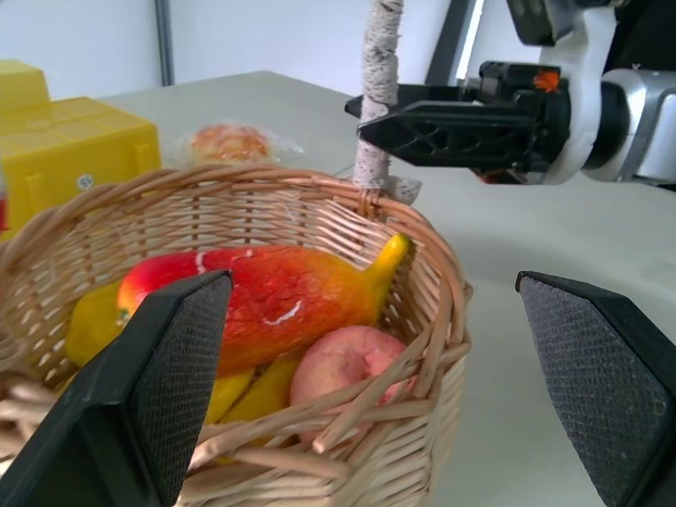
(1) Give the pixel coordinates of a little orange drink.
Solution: No little orange drink in this image.
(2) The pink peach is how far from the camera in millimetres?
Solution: 163 mm.
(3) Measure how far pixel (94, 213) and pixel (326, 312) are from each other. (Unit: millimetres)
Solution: 130 mm.
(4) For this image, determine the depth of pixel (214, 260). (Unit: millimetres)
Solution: 188 mm.
